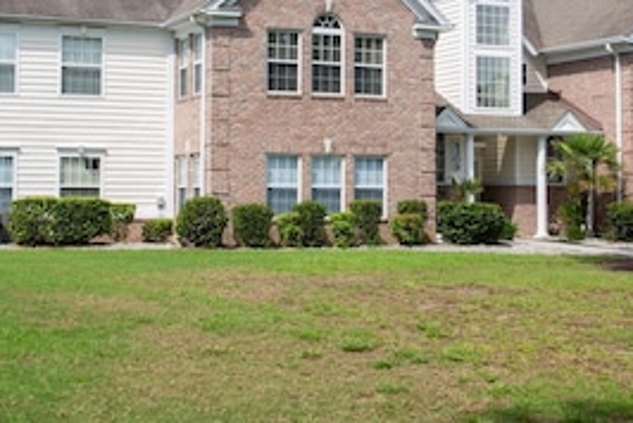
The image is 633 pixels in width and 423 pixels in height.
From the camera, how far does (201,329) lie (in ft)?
41.3

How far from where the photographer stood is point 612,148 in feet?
98.3

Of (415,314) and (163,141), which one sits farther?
(163,141)

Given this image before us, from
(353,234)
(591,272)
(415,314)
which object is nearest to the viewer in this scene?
(415,314)

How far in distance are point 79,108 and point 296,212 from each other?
643 cm

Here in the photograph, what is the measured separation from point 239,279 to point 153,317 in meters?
4.75

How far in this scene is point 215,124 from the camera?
2617cm

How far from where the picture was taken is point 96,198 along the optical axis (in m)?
27.1

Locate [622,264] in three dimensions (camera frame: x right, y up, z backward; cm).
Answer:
(604, -104, -2159)

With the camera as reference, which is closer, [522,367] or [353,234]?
[522,367]

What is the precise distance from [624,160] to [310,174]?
32.3 feet

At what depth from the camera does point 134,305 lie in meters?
14.6

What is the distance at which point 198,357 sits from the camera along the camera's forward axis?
35.4 feet

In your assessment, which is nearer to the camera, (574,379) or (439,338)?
(574,379)

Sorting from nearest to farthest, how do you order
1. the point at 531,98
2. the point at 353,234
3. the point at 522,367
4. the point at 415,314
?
the point at 522,367
the point at 415,314
the point at 353,234
the point at 531,98

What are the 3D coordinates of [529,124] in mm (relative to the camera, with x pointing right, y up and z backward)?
(6082, 2498, -30842)

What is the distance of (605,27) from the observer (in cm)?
3180

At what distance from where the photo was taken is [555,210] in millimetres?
32549

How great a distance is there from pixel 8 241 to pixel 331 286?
1227 centimetres

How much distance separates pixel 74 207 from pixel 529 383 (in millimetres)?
18039

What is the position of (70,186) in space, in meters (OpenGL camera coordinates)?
(-6.36, 0.66, -27.83)

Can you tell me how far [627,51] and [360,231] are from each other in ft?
33.6

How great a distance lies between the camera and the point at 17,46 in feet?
89.0
